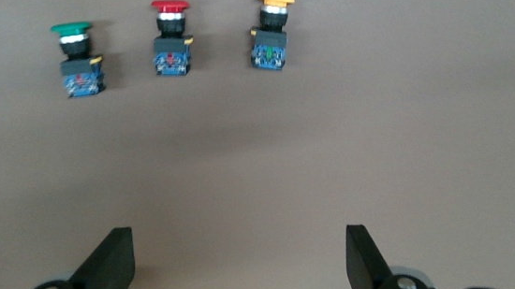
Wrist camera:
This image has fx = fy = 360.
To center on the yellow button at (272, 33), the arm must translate right.
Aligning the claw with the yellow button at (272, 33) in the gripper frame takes 22 millimeters to the right and 105 millimeters up.
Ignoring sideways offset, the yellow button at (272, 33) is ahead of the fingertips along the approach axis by 231 millimeters.
